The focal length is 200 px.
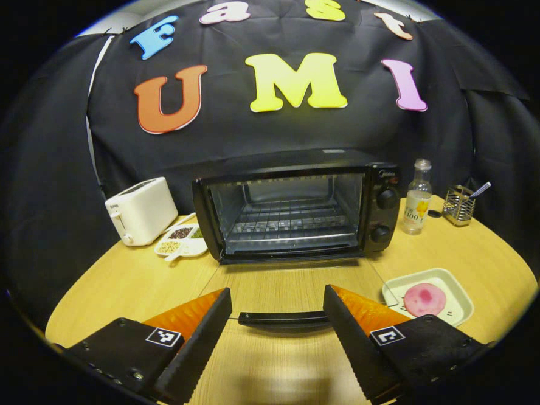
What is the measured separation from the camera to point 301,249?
305mm

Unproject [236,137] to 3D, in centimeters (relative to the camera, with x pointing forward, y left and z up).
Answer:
(58.8, 11.0, 23.9)

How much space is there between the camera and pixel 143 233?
1.355ft

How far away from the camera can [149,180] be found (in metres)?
0.54

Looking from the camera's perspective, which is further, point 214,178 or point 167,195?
point 167,195

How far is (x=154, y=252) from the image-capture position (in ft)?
1.30

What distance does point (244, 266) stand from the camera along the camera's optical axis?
33.3 centimetres

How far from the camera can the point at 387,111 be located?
0.53 m

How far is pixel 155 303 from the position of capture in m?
0.24

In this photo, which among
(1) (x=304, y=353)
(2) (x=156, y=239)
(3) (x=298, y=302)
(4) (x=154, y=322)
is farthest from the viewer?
(2) (x=156, y=239)

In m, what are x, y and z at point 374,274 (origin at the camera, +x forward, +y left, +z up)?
(0.260, -0.168, -0.131)

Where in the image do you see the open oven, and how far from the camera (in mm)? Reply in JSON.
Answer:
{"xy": [293, 211], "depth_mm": 443}

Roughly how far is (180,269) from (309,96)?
0.66 metres

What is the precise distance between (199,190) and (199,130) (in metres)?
0.41

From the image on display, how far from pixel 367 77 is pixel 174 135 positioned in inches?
28.69

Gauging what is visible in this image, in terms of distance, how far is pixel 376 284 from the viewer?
0.782ft

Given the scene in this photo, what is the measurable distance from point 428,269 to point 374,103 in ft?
2.03

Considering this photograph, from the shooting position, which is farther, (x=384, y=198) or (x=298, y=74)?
(x=298, y=74)
